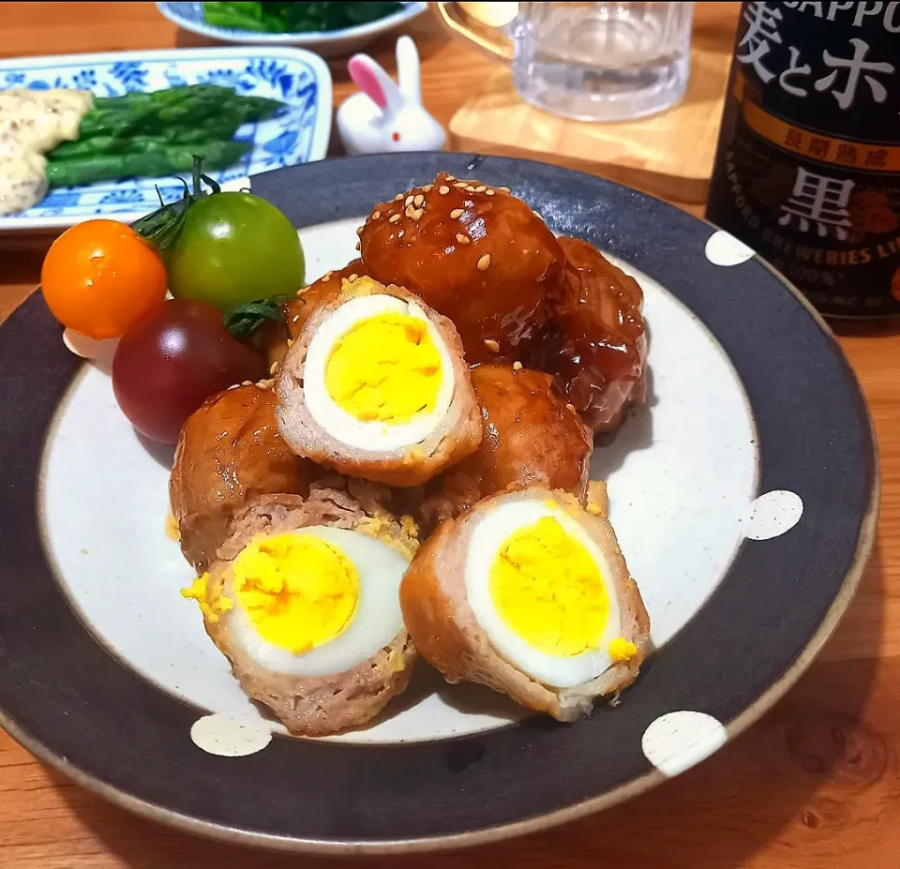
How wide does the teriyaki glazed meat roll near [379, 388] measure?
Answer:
5 cm
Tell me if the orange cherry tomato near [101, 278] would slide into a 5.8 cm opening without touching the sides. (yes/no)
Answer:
Yes
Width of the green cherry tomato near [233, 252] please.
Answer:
4 cm
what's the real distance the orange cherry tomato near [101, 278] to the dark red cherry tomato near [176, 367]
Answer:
4 cm
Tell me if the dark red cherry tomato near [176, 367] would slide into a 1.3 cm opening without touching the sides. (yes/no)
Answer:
No
